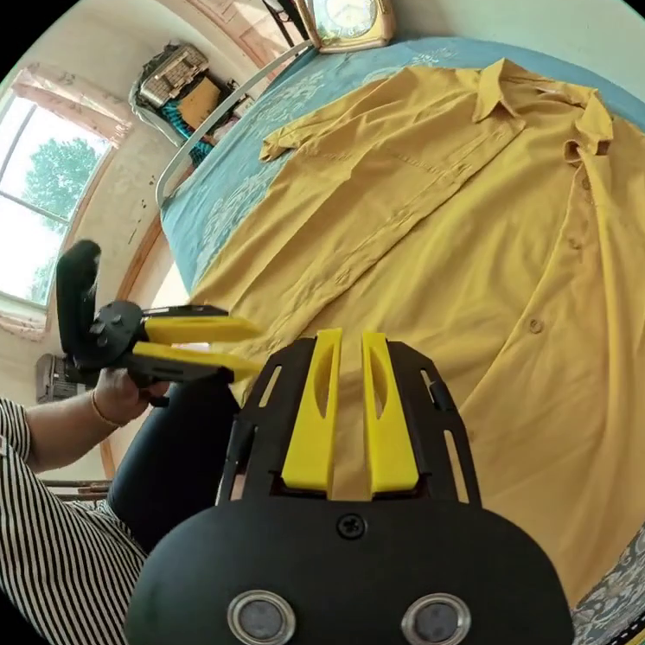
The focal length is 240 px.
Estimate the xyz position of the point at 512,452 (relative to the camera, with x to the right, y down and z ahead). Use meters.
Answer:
(0.165, 0.114, 0.151)

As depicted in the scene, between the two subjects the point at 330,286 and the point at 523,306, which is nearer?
the point at 523,306

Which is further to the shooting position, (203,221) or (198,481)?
(203,221)

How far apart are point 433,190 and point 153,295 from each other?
8.603 ft

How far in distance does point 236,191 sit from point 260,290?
0.990 ft

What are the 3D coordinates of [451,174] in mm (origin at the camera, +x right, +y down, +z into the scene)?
(158, -193, 249)

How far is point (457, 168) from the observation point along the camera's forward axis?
246mm

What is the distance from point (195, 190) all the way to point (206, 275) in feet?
1.322

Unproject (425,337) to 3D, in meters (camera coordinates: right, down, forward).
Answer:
(0.100, 0.014, 0.222)

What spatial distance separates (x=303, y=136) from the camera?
0.380m

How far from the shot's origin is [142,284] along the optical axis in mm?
2384

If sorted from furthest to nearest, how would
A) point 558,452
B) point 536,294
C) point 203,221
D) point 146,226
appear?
1. point 146,226
2. point 203,221
3. point 536,294
4. point 558,452

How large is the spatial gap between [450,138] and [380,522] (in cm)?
41.1

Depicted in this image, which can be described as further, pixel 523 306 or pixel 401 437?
pixel 523 306

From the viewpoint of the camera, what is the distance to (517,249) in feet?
0.627

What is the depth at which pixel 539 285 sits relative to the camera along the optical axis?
17.3 centimetres

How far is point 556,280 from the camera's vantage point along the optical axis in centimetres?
16.4

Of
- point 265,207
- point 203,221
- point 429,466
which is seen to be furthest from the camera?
point 203,221

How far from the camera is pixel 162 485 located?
27.6 centimetres

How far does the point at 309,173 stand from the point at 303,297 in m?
0.226

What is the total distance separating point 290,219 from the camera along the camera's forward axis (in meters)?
0.369

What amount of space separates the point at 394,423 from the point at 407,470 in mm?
17

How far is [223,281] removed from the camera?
410 millimetres
